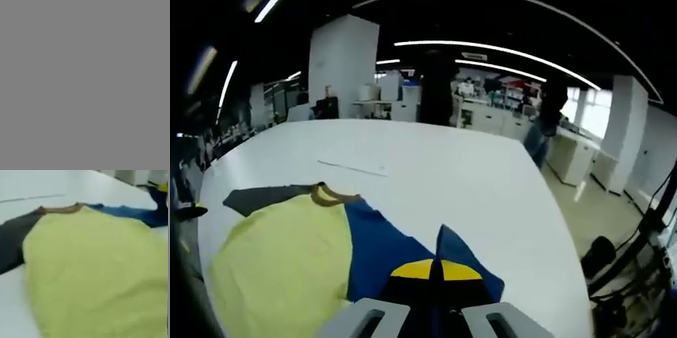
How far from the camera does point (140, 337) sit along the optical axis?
189mm

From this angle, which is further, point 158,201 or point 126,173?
point 126,173

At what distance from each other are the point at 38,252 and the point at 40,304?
0.11 metres

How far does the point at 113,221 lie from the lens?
0.42m

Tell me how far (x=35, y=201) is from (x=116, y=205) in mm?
286

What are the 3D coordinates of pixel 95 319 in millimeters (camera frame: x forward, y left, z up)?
(208, -16, -88)

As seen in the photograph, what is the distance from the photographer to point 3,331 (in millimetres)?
171

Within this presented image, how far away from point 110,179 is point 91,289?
828 mm

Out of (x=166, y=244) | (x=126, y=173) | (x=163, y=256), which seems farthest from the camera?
(x=126, y=173)

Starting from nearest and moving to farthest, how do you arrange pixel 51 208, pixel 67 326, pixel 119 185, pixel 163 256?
pixel 67 326 < pixel 163 256 < pixel 51 208 < pixel 119 185

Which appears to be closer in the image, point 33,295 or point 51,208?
point 33,295

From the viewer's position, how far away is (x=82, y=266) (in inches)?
11.09

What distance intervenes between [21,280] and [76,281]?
87 mm

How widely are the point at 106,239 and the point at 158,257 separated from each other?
0.405 ft

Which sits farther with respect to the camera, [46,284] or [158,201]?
[158,201]

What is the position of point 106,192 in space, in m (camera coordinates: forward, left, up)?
(0.657, -0.098, 0.259)

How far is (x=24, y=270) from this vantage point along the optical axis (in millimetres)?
259

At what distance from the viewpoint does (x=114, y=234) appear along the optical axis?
37.5 centimetres

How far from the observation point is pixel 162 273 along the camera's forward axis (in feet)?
0.95

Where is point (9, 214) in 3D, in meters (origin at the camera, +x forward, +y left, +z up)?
(0.399, 0.201, 0.101)

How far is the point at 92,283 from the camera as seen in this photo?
0.26 metres

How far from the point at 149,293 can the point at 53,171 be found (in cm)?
90.1

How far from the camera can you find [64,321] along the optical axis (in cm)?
19.7
